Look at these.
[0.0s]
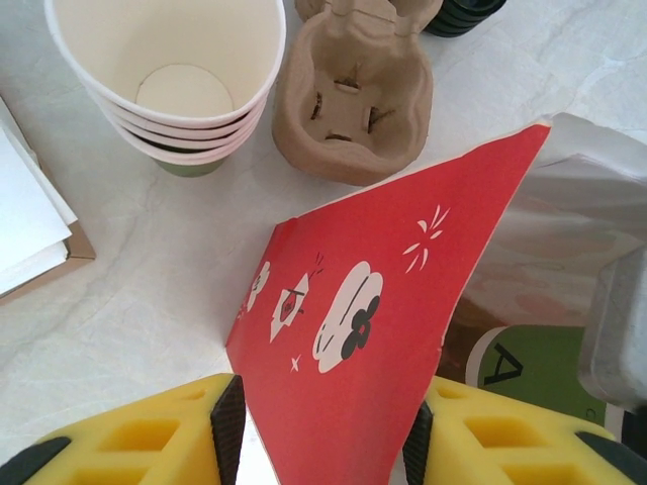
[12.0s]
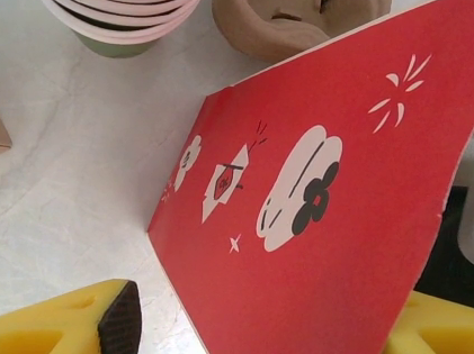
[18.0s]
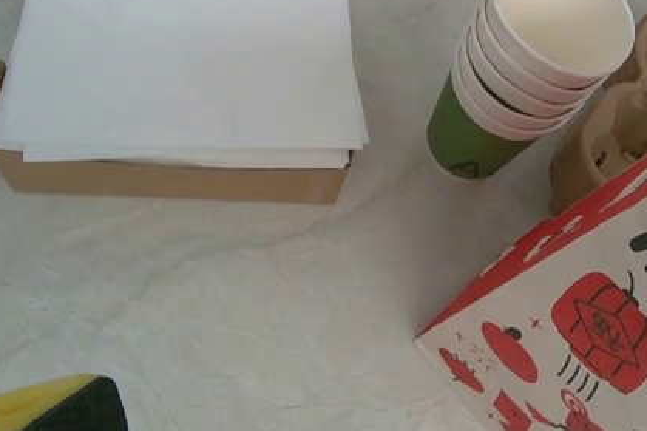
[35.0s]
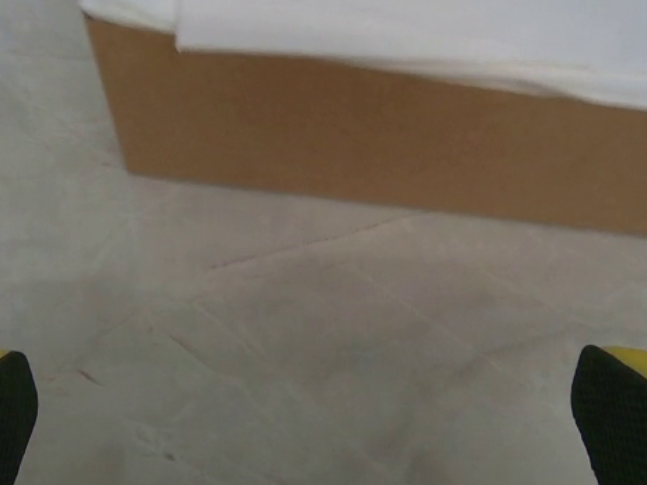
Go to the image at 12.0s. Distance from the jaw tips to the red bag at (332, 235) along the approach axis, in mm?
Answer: 6mm
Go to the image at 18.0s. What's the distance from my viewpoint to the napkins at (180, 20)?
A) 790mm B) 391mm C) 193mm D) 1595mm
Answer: B
